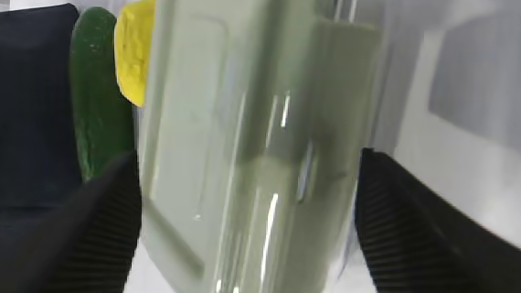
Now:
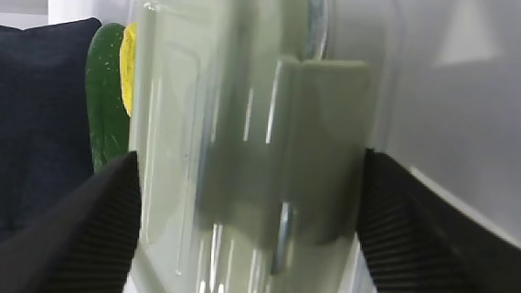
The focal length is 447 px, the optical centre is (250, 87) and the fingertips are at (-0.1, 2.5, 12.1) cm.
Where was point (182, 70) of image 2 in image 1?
[207, 37]
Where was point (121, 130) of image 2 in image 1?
[106, 110]
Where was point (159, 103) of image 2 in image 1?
[180, 68]
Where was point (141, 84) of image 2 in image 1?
[158, 54]
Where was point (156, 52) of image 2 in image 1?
[178, 22]
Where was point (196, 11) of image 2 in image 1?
out of view
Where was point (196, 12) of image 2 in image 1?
out of view
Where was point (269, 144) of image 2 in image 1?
[299, 90]
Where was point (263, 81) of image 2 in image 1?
[296, 38]
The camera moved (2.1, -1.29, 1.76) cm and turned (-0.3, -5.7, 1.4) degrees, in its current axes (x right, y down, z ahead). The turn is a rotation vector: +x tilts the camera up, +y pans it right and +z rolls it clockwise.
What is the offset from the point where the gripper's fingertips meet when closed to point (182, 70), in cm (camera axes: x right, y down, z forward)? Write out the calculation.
In image 1: (207, 37)
Lens distortion: small
With the camera's turn undone = (207, 37) rotated by (0.3, 5.7, -1.4) degrees = (250, 35)
Disparity in x = 250 - 182 = 68 px
Pixels from centre = 250 - 250 = 0 px
Depth = (focal length · move right - pixels from centre · move ahead) / disparity = (447 · 2.1 - 0 · 1.76) / 68 = (938.7 - 0) / 68 = 938.7 / 68 = 13.8 cm
Right of the camera = (x - centre x) · depth / focal length = (182 - 250) · 13.8 / 447 = -2.1 cm
Down from the camera = (y - centre y) · depth / focal length = (70 - 87) · 13.8 / 447 = -0.5 cm
From the fingertips = (right, down, depth) - fingertips = (-2.1, -0.5, 13.8) - (-0.1, 2.5, 12.1) = (-2.0, -3.0, 1.7) cm
Between the fingers? no
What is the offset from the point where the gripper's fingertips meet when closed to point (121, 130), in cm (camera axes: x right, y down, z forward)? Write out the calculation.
In image 1: (106, 110)
Lens distortion: small
With the camera's turn undone = (106, 110) rotated by (0.3, 5.7, -1.4) degrees = (154, 110)
Disparity in x = 154 - 121 = 33 px
Pixels from centre = 154 - 250 = -96 px
Depth = (focal length · move right - pixels from centre · move ahead) / disparity = (447 · 2.1 - (-96) · 1.76) / 33 = (938.7 - (-168.96)) / 33 = 1107.66 / 33 = 33.6 cm
Right of the camera = (x - centre x) · depth / focal length = (121 - 250) · 33.6 / 447 = -9.7 cm
Down from the camera = (y - centre y) · depth / focal length = (130 - 87) · 33.6 / 447 = 3.2 cm
From the fingertips = (right, down, depth) - fingertips = (-9.7, 3.2, 33.6) - (-0.1, 2.5, 12.1) = (-9.6, 0.7, 21.5) cm
Between the fingers? no
